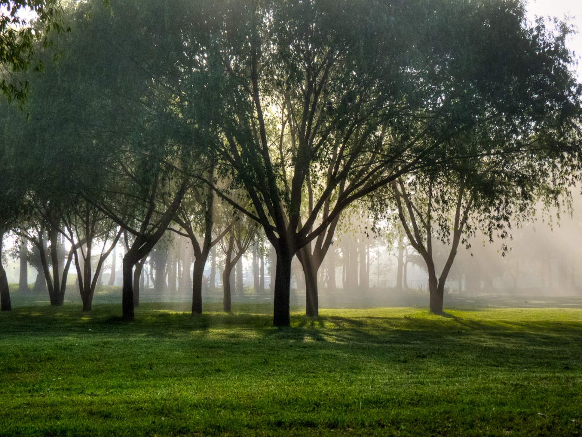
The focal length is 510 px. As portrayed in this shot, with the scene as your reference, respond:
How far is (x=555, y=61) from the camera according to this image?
19969 millimetres

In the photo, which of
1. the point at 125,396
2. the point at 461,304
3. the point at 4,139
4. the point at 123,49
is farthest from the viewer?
the point at 461,304

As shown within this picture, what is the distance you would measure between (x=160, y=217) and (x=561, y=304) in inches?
1497

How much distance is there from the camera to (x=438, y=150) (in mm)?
18750

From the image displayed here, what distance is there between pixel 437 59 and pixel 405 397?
13546 mm

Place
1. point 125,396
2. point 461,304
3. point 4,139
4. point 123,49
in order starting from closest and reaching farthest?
point 125,396 → point 123,49 → point 4,139 → point 461,304

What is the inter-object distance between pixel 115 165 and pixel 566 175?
18.8m

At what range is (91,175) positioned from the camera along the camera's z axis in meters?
19.2

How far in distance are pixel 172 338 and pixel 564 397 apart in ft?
38.8

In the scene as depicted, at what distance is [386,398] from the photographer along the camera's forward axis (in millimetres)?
7613

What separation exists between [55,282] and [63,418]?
29.9m

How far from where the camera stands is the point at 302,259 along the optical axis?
2616 centimetres

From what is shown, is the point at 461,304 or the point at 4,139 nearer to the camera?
the point at 4,139

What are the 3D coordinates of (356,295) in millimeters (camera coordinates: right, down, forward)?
(9365, 10953, 72875)

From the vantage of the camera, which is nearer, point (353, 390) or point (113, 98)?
point (353, 390)

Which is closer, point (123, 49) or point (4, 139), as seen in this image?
point (123, 49)

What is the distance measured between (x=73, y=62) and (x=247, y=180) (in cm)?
740

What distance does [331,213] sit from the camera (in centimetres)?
2106

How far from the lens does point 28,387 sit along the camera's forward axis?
27.7ft

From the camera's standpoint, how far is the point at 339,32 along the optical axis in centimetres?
1788

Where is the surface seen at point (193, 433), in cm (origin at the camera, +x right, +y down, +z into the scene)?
(-115, 255, 608)

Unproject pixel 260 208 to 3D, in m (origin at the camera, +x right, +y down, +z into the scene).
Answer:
(-1.16, -0.40, 19.77)

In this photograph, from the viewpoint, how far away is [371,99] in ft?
61.2
